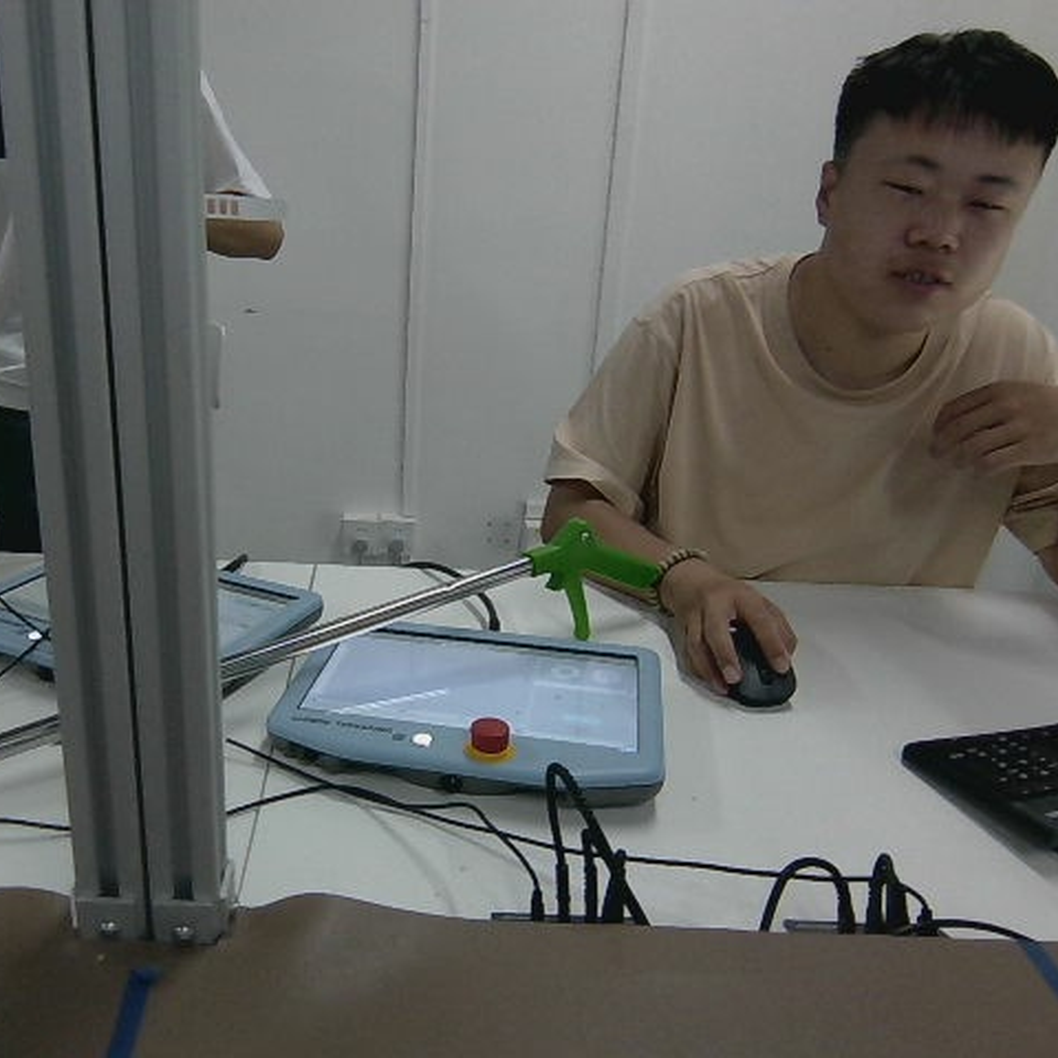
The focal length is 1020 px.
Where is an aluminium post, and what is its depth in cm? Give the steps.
Location: (139, 444)
Edges: (37, 474), (209, 467)
Span in the image = √((209 − 37)² + (474 − 467)²) = 172 px
Actual span ≈ 6.4 cm
Distance = focal length × actual span ÷ span in the image = 1020 × 6.4 ÷ 172 = 38.0 cm
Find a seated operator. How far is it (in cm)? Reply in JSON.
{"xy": [878, 463], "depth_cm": 109.3}
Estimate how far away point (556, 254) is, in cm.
220.2
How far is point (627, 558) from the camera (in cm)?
101.0
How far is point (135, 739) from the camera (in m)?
0.418
